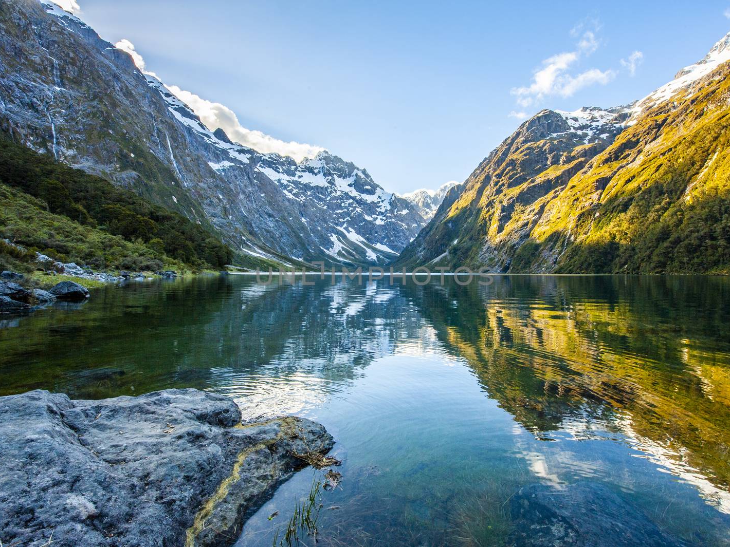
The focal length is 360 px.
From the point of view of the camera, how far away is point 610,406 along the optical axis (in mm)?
13221

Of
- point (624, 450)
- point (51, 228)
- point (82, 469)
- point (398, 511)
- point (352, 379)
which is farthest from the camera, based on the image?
point (51, 228)

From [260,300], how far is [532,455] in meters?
45.0

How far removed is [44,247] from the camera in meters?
60.5

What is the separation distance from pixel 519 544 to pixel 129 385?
1483cm

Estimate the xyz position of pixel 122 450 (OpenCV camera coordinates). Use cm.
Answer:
(-497, 365, 756)

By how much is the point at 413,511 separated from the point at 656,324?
103ft

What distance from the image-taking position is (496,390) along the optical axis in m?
15.4

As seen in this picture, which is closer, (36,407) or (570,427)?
(36,407)

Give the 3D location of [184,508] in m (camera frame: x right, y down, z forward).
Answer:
(-3.39, 4.44, 6.91)

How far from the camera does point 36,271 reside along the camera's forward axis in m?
46.1

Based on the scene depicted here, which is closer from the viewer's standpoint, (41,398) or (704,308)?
(41,398)

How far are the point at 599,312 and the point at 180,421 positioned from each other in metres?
40.5

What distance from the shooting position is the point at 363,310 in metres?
43.3

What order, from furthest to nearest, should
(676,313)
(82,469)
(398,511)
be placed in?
(676,313), (398,511), (82,469)

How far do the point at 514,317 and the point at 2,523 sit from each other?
37.0 meters

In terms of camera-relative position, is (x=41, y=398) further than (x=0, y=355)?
No

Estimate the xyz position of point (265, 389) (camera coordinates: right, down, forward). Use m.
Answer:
(-4.20, 4.91, 15.43)

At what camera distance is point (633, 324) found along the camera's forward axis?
1157 inches

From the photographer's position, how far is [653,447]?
10.2 meters

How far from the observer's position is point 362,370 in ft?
62.5

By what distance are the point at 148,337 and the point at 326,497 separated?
20.5 metres

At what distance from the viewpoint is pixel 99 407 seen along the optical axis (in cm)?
951
